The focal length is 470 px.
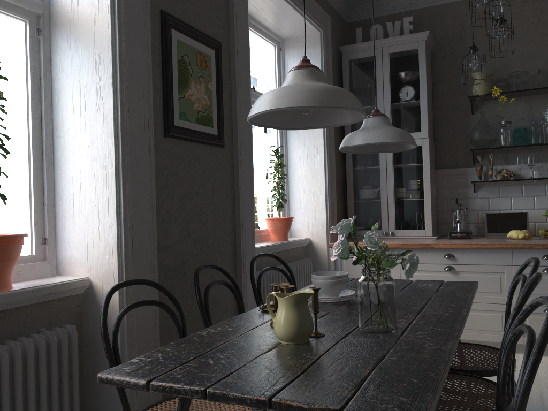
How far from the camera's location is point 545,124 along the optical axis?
4.24 metres

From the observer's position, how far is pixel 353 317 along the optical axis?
1908 millimetres

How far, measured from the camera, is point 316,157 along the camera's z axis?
432 centimetres

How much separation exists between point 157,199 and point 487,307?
275 cm

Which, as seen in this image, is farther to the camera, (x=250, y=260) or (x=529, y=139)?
(x=529, y=139)

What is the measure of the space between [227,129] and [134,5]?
2.95 ft

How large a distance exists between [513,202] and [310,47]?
2350mm

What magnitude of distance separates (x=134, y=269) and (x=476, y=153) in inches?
141

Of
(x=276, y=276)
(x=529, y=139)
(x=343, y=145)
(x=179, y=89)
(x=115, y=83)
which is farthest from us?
(x=529, y=139)

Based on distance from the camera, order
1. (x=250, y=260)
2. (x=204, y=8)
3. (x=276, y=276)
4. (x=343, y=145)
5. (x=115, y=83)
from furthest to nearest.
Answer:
1. (x=276, y=276)
2. (x=250, y=260)
3. (x=204, y=8)
4. (x=343, y=145)
5. (x=115, y=83)

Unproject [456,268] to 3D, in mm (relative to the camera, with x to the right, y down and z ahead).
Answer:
(1301, 510, 3814)

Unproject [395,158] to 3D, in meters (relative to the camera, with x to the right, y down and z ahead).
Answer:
(0.95, -0.44, 4.48)

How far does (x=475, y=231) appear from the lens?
4512 mm

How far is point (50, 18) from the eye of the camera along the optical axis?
84.7 inches

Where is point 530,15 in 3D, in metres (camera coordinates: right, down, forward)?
(2.17, -1.75, 4.35)

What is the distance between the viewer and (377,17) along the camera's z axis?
194 inches

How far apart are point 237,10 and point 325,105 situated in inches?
74.0

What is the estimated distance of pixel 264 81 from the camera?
11875 mm

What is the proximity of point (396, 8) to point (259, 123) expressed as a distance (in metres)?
3.86

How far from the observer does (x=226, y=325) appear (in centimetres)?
184

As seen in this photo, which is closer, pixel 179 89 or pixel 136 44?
pixel 136 44

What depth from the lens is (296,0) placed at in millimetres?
3744

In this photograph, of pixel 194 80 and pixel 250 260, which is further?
pixel 250 260
